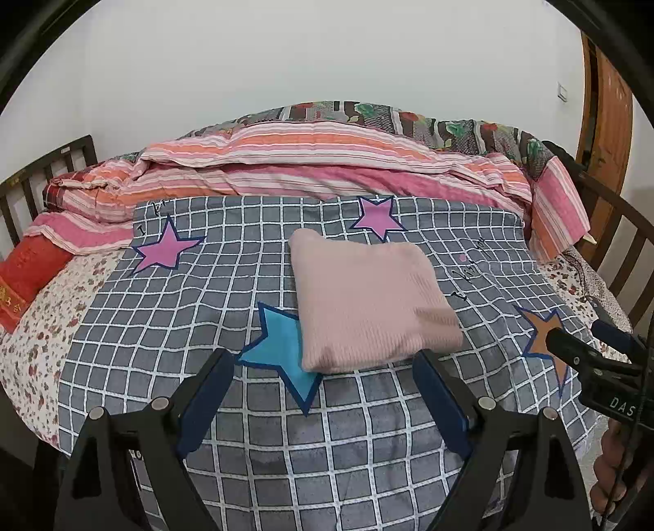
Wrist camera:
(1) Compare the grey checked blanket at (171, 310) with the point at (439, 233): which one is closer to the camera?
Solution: Looks like the grey checked blanket at (171, 310).
